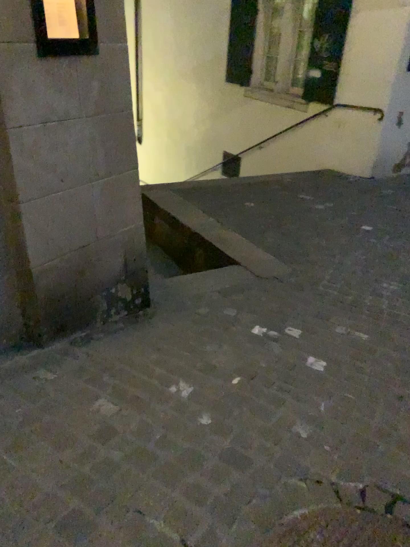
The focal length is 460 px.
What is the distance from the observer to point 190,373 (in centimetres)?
220

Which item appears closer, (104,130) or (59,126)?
(59,126)

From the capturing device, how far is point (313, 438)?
188cm

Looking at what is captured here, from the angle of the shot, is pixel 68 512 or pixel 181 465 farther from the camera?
pixel 181 465

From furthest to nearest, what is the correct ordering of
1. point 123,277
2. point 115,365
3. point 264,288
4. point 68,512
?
point 264,288
point 123,277
point 115,365
point 68,512

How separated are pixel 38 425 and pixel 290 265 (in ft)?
7.63

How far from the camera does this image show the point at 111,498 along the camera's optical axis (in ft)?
4.85

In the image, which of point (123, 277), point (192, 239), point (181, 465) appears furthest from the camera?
point (192, 239)

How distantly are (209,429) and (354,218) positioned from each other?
338 centimetres

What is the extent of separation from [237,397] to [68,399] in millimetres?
734

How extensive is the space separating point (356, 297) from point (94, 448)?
210cm

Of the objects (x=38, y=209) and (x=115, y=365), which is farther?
(x=115, y=365)

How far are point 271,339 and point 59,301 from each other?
1.17 meters

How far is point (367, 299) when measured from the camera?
10.2 feet

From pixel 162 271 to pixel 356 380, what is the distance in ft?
7.87

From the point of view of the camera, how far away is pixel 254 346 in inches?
98.7

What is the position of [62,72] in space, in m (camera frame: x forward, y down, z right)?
(1.92, -0.82, -0.60)

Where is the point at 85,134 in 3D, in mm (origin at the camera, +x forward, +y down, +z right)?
(2092, -609, -544)

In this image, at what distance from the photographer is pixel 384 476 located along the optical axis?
173cm

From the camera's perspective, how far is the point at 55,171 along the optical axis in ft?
6.57

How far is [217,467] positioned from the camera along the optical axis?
166cm

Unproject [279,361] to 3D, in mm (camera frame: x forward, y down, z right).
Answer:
(2393, 490, 396)

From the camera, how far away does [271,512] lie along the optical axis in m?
1.52
